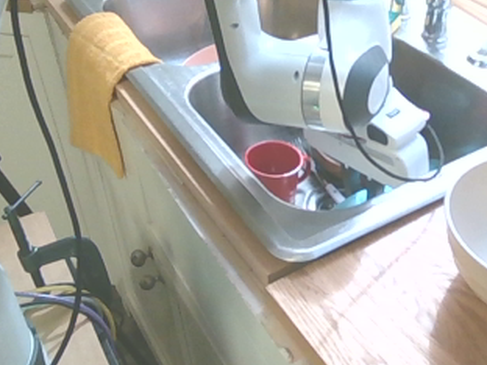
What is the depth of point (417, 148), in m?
0.75
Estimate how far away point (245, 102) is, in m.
0.69
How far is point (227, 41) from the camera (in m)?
0.65
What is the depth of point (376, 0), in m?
0.67
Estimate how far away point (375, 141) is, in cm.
74.5
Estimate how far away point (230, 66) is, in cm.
67.3
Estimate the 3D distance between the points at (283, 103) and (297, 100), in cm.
2.0
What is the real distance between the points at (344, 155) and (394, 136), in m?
0.13
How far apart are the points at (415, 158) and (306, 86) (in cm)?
19.2
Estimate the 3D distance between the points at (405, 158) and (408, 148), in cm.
1.3
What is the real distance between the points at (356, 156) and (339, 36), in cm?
21.5
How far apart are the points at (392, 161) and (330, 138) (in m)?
0.11
